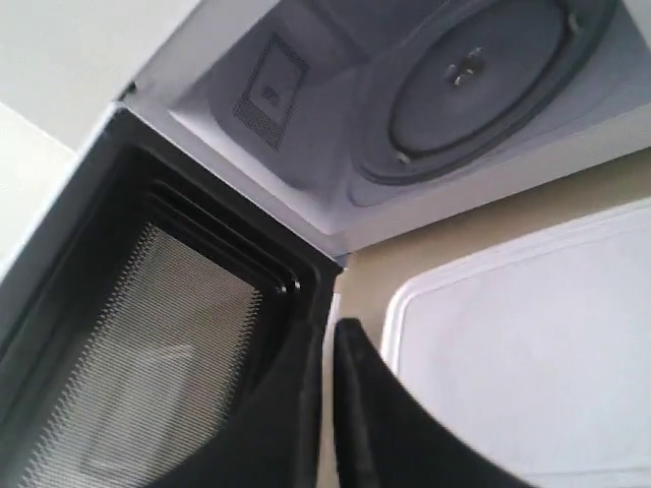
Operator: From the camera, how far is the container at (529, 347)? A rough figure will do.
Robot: Approximately 24 centimeters.
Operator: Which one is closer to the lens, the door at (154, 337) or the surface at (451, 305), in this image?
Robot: The surface at (451, 305), it seems.
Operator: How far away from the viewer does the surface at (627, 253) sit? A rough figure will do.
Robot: 23 centimeters or so.
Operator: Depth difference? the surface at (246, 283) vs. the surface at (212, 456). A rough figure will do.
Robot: The surface at (246, 283) is 34 centimeters farther back.
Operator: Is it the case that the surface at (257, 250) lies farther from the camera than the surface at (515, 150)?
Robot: Yes
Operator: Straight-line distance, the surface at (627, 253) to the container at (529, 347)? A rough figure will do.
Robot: Approximately 6 centimeters.
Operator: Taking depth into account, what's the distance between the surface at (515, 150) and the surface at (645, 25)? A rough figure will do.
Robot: Around 11 centimeters.
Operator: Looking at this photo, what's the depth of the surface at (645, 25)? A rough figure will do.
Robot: The surface at (645, 25) sits about 24 centimeters away.
